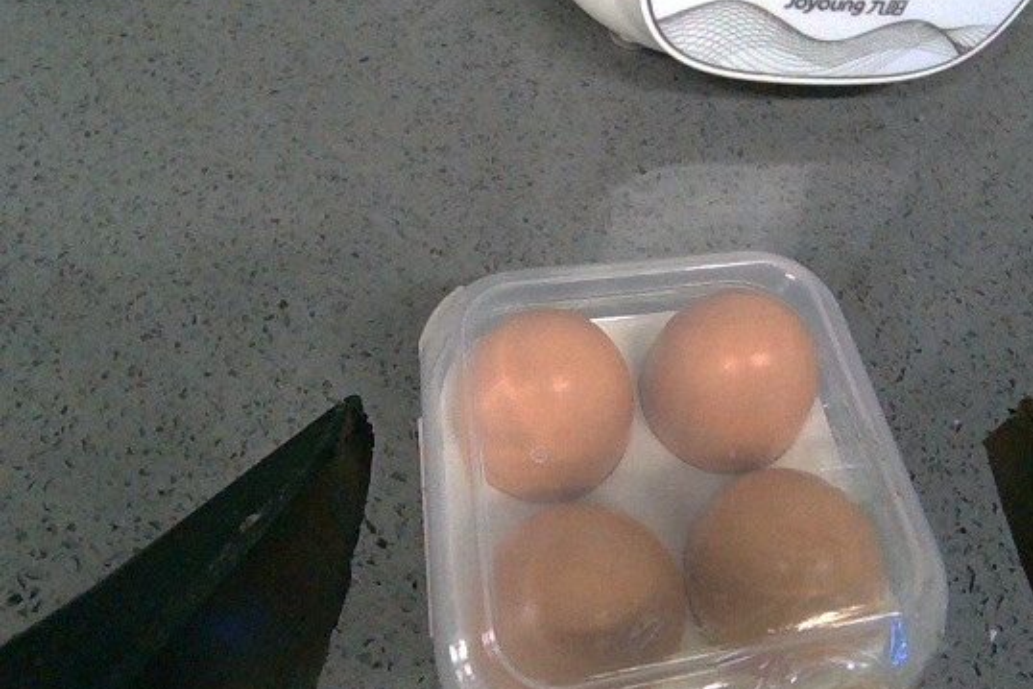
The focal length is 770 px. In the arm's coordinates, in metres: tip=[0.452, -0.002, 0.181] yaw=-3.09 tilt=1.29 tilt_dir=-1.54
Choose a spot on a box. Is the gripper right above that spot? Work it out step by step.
Box: at (851, 659)
Going straight down, the gripper lands at: (636, 584)
Error right in the image: about 0.042 m
Error up in the image: about -0.009 m
Image right, in the arm's axes = (cos(yaw), sin(yaw)) = (cos(-3.09), sin(-3.09)) = (-0.999, -0.052)
Image up, in the arm's axes = (-sin(yaw), cos(yaw)) = (0.052, -0.999)
Move = error right * image right + error up * image up = 0.042 * (-0.999, -0.052) + (-0.009) * (0.052, -0.999) = (-0.042, 0.007) m
New position = tip + move = (0.452, -0.002) + (-0.042, 0.007) = (0.410, 0.005) m
Length of the move = sqrt((-0.042)^2 + 0.007^2) = 0.043 m
Lined up (within 0.02 m)? 0.043 >= 0.02, so no
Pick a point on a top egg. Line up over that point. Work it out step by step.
Top egg: at (732, 365)
Going straight down, the gripper lands at: (636, 584)
Error right in the image: about 0.021 m
Error up in the image: about 0.047 m
Image right, in the arm's axes = (cos(yaw), sin(yaw)) = (cos(-3.09), sin(-3.09)) = (-0.999, -0.052)
Image up, in the arm's axes = (-sin(yaw), cos(yaw)) = (0.052, -0.999)
Move = error right * image right + error up * image up = 0.021 * (-0.999, -0.052) + 0.047 * (0.052, -0.999) = (-0.019, -0.048) m
New position = tip + move = (0.452, -0.002) + (-0.019, -0.048) = (0.433, -0.050) m
Length of the move = sqrt((-0.019)^2 + (-0.048)^2) = 0.052 m
Lined up already (within 0.02 m)? 0.052 >= 0.02, so no
